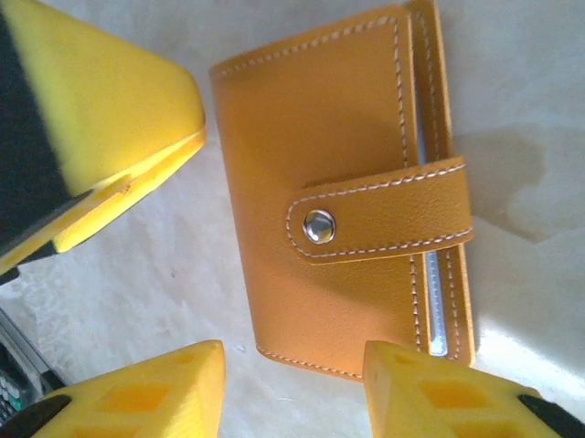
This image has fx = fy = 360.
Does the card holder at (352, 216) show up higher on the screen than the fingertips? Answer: yes
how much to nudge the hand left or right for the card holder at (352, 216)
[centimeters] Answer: right by 1.5 centimeters
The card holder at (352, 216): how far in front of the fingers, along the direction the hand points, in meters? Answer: about 0.016 meters
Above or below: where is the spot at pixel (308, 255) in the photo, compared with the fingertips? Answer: above
